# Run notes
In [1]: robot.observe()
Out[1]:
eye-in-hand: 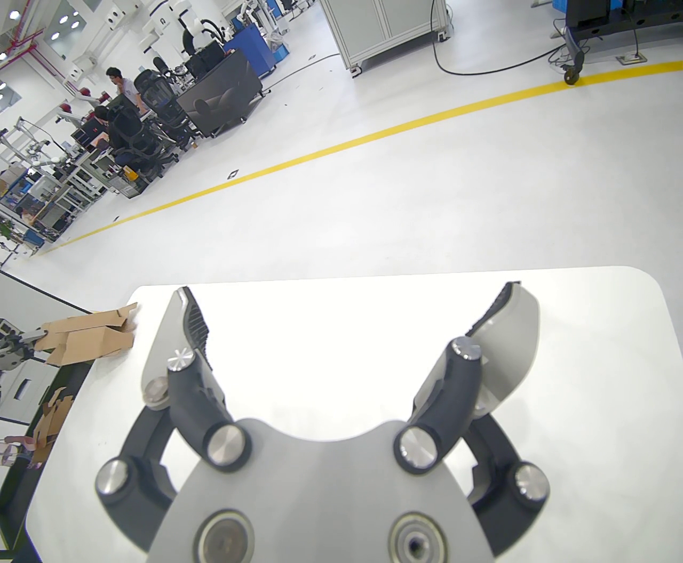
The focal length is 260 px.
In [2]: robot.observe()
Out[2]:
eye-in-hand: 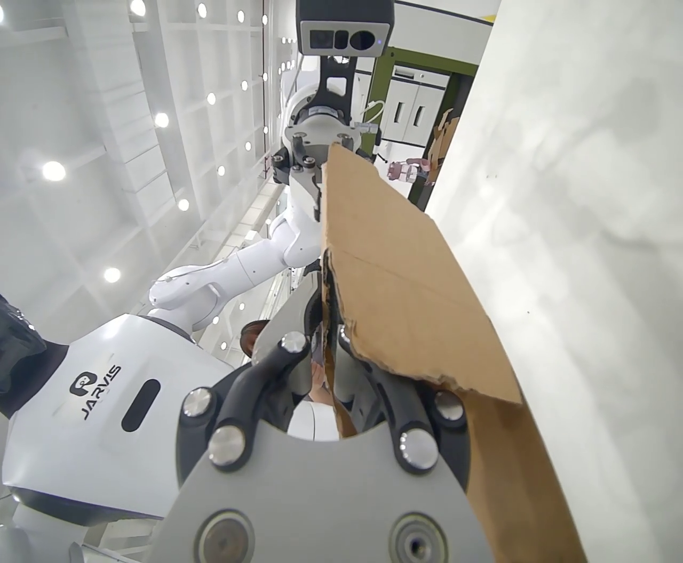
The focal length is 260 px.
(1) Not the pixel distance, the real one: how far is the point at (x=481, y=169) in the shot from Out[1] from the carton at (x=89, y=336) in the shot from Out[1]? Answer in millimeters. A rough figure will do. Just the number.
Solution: 1515
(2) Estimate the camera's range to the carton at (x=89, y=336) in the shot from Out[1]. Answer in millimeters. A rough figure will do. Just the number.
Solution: 549
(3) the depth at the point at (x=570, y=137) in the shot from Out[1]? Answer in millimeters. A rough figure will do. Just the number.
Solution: 1008
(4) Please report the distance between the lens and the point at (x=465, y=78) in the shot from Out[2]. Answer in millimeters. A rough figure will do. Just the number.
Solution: 785
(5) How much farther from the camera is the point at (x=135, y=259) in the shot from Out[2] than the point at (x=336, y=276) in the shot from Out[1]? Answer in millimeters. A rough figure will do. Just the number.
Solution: 3077
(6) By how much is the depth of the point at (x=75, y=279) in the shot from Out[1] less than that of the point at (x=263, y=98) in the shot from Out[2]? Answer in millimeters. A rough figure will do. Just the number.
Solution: 3561
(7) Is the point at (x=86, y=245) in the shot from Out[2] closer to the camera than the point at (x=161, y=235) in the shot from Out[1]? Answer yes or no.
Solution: No.
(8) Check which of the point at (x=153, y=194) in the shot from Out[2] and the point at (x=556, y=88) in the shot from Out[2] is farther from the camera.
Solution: point at (x=153, y=194) in the shot from Out[2]
